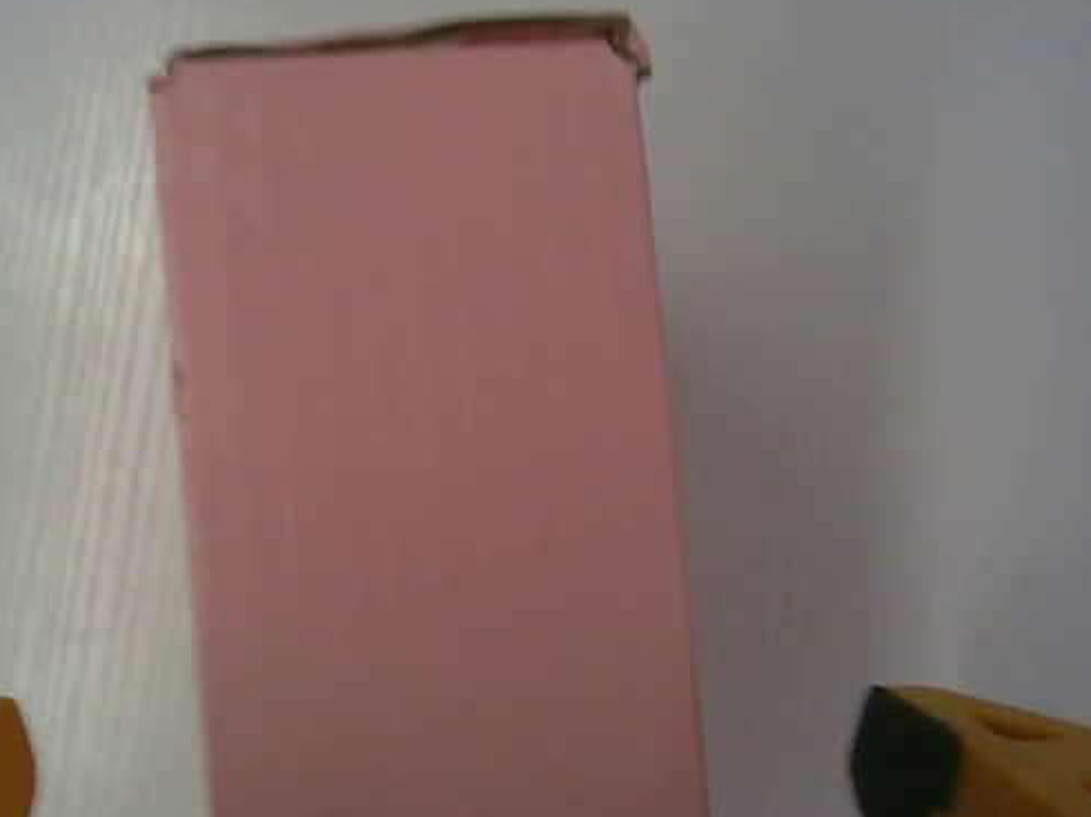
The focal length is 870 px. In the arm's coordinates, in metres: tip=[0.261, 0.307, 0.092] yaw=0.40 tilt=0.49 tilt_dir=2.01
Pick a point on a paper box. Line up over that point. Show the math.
Paper box: pixel (430, 504)
Spot straight below the gripper: (454, 743)
Offset right in the image ≈ -0.001 m
Offset up in the image ≈ 0.028 m
Image right, in the arm's axes = (cos(yaw), sin(yaw)) = (cos(0.40), sin(0.40)) = (0.921, 0.389)
Image up, in the arm's axes = (-sin(yaw), cos(yaw)) = (-0.389, 0.921)
Move = offset right × image right + offset up × image up = -0.001 × (0.921, 0.389) + 0.028 × (-0.389, 0.921) = (-0.012, 0.025) m
Target = tip + move = (0.261, 0.307) + (-0.012, 0.025) = (0.249, 0.332) m
Distance to move = √((-0.012)² + 0.025²) = 0.028 m
Lined up before moving (within 0.02 m)? 0.028 ≥ 0.02, so no
